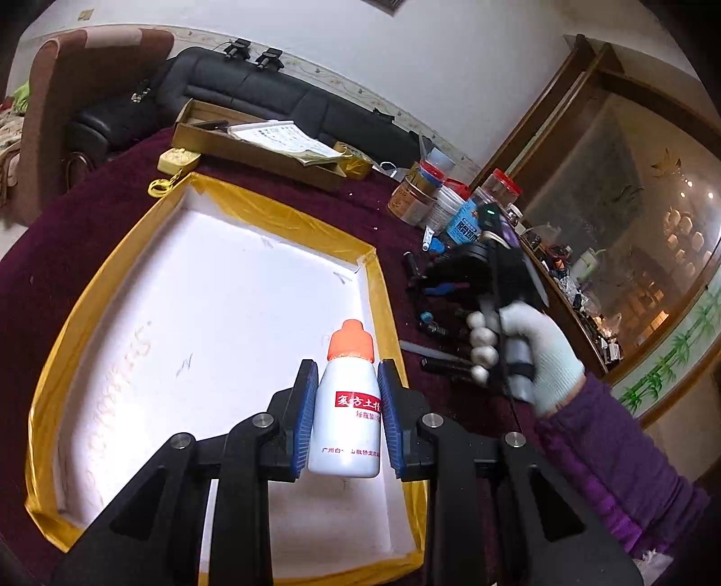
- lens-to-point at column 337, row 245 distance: 317 mm
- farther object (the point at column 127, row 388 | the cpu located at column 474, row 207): not in this picture
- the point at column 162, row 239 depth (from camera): 210 mm
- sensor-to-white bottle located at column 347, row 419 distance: 89 mm
